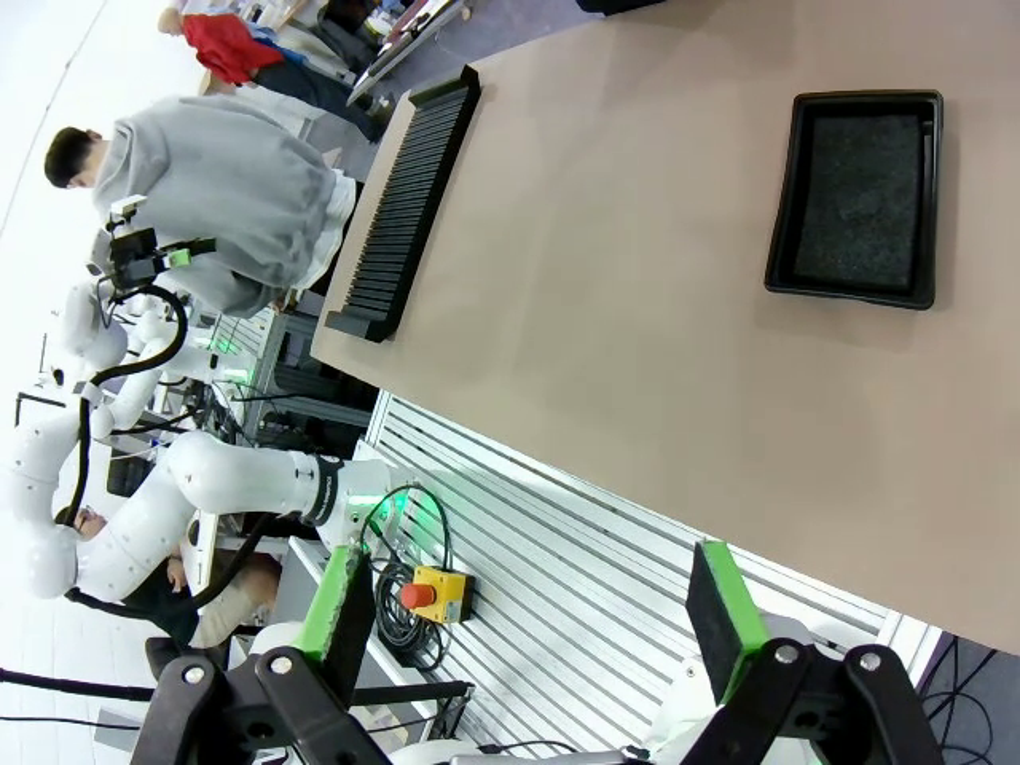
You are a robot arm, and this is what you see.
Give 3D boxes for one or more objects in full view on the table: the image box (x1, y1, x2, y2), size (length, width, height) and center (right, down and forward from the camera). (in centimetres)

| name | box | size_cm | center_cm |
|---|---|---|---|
| black plastic tray | [765, 91, 944, 309] | [18.9, 13.4, 3.2] | [28.0, -15.1, 37.8] |

